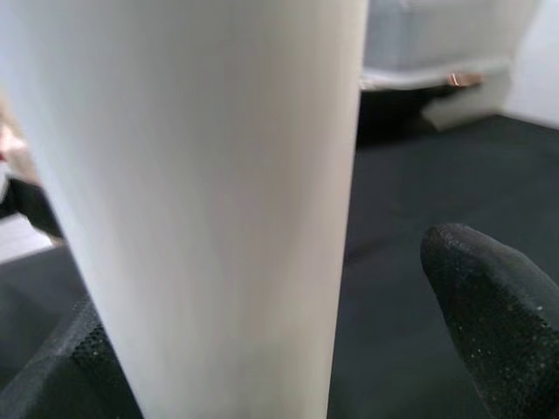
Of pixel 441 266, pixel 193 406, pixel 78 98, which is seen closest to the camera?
pixel 78 98

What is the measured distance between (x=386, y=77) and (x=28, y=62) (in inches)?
22.24

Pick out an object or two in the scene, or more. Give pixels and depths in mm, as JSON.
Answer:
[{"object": "leg", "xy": [200, 193], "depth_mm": 46}]

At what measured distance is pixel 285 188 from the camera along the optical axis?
4.9 centimetres

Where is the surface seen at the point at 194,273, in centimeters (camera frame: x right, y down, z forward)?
(-1.3, 0.9, 5.1)

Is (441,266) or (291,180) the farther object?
(441,266)

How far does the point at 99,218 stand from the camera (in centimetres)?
4.7

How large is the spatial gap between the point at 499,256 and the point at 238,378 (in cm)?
5.7

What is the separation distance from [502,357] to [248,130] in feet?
0.20

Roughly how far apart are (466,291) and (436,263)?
0.01 meters

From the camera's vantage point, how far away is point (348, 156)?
0.06 m

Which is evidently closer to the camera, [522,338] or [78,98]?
[78,98]

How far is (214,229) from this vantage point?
4.8 centimetres

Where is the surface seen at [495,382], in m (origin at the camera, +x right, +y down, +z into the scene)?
(0.039, 0.032, 0.066)

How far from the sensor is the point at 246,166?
1.79 inches

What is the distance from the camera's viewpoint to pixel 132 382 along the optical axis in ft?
0.21

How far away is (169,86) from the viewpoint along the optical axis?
3.9 cm

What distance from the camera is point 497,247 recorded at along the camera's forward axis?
0.253 ft
